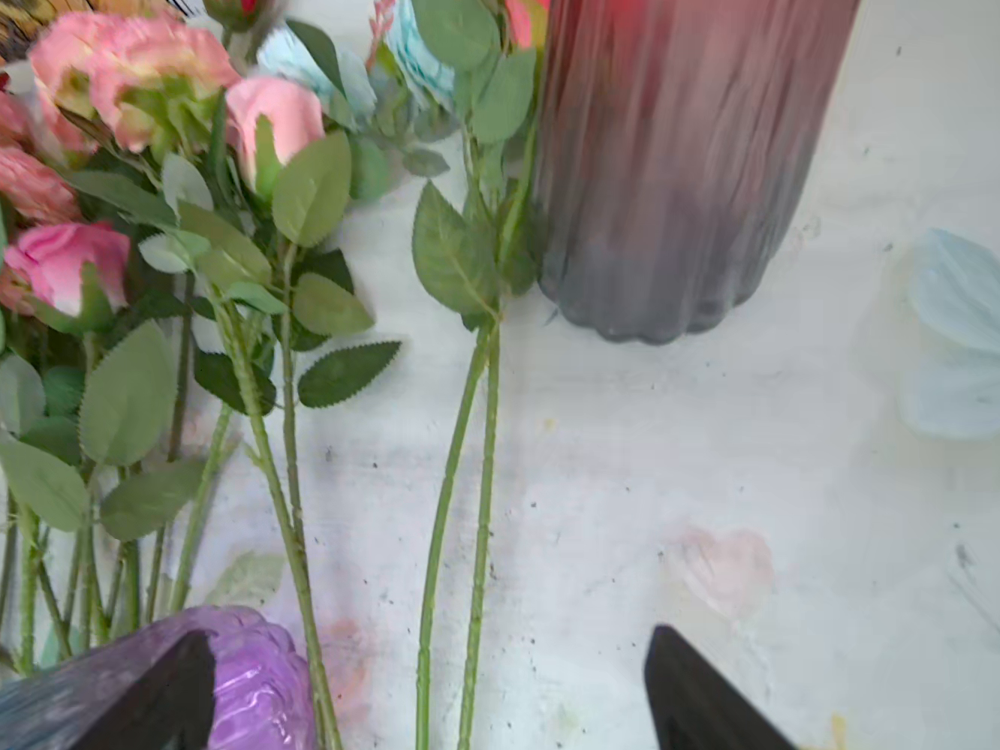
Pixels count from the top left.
Q1. Is the green stem at (x=266, y=461) less than 10 inches from the gripper's fingertips? Yes or no?
A1. yes

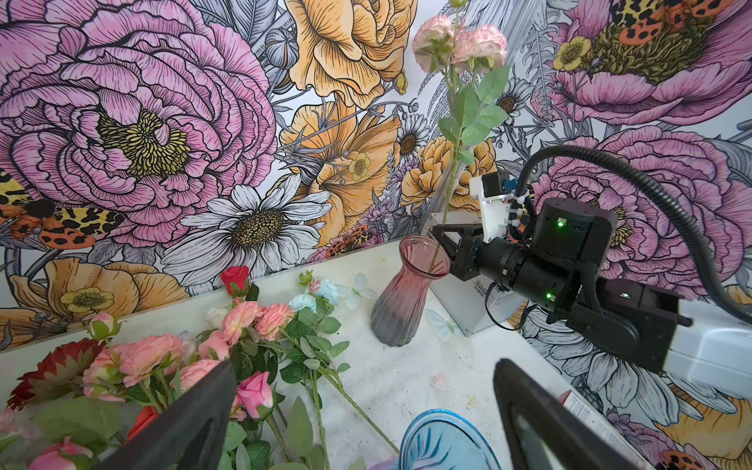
Q2. Is the red-tinted vase at (x=398, y=309) less than 8.1 inches from the gripper's fingertips? Yes or no?
A2. no

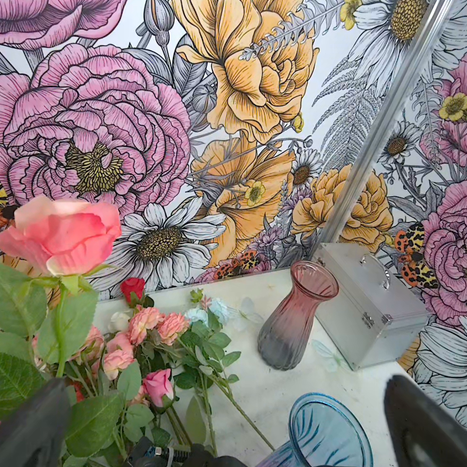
Q3. Is the blue vase at (x=328, y=440) less than 30 inches from the gripper's fingertips? Yes or no?
A3. yes

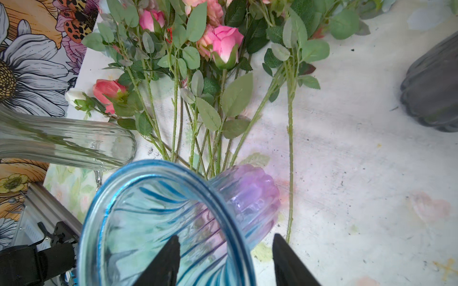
Q4. Is the vase at (x=86, y=144) less than 8 inches from the gripper's fingertips? Yes or no?
A4. no

